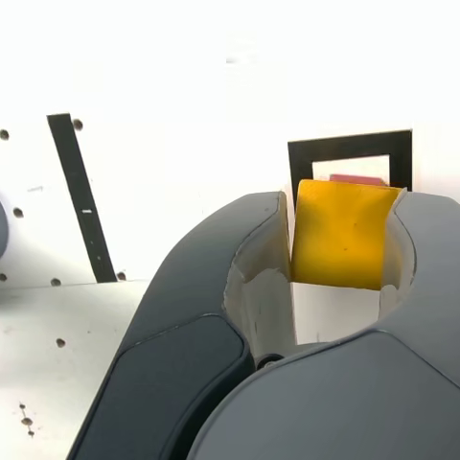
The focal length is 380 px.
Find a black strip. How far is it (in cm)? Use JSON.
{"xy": [60, 124], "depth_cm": 30.0}
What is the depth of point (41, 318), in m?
0.359
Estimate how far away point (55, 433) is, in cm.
40.7
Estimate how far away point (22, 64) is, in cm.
28.7
